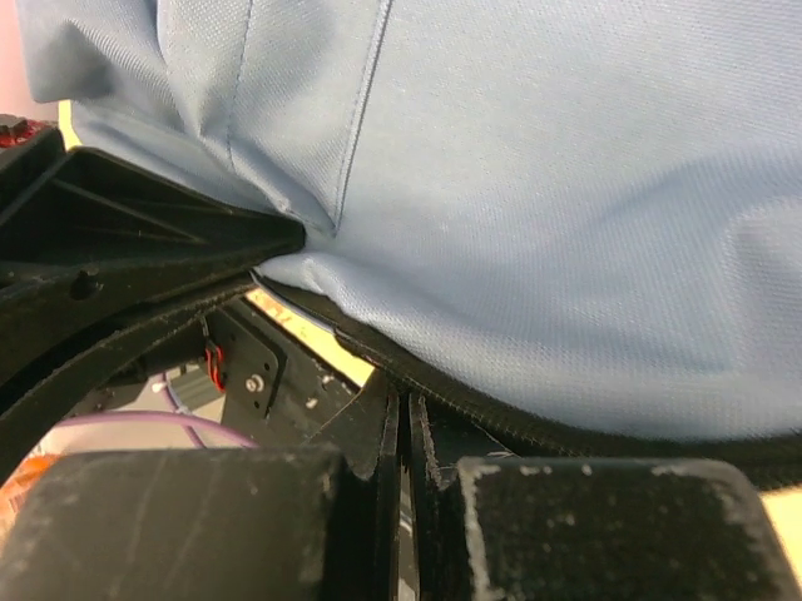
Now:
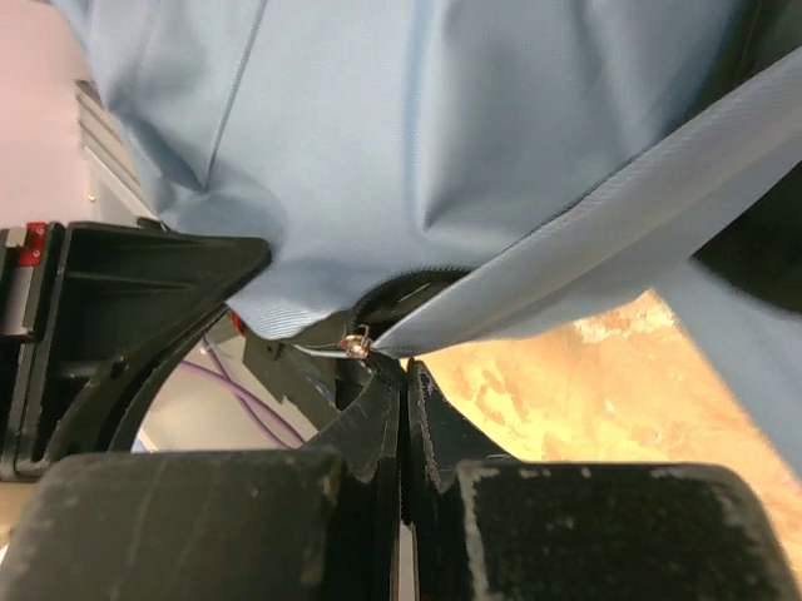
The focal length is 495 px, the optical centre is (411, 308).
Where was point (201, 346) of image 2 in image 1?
[167, 412]
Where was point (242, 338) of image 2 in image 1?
[220, 400]
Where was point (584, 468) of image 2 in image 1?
on the gripper
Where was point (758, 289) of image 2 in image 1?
out of view
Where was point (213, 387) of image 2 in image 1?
hidden
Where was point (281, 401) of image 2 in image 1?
hidden
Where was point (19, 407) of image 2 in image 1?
out of view
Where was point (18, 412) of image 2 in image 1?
out of view
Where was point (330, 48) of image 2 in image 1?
out of view
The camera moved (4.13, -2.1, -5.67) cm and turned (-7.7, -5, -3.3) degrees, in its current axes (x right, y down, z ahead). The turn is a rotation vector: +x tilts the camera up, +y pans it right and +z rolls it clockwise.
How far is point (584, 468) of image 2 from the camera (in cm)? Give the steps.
Same point in image 1: it moves with the camera, so can't triangulate
Estimated depth ~ 3.3 cm
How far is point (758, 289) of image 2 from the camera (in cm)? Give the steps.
Same point in image 1: out of view, so can't triangulate
Estimated depth ~ 20.2 cm
